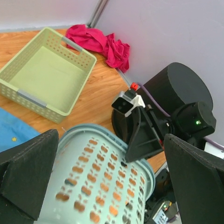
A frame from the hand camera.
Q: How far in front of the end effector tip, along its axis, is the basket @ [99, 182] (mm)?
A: 16mm.
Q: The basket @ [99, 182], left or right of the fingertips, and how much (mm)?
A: Left by 17mm.
